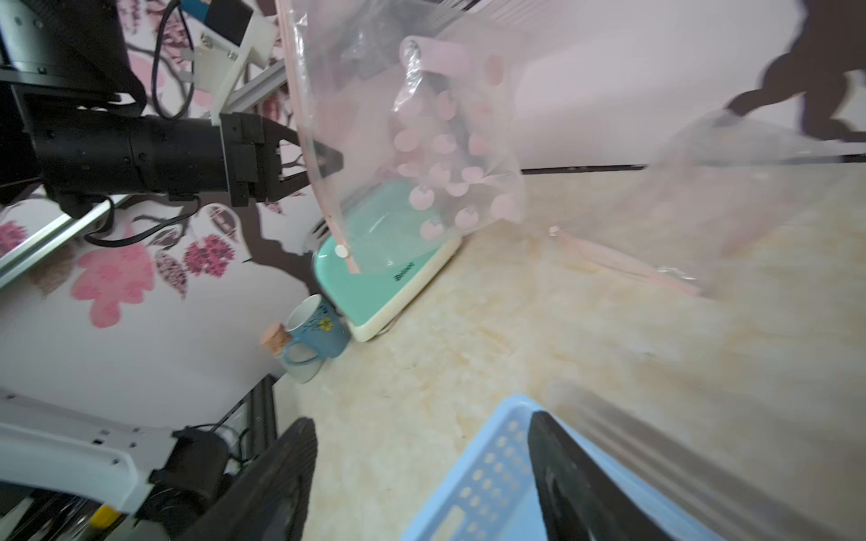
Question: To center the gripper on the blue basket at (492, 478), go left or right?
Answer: Right.

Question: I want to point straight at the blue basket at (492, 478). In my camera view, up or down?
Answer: Down.

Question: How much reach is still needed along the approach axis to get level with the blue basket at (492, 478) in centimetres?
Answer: Around 8.8 cm.

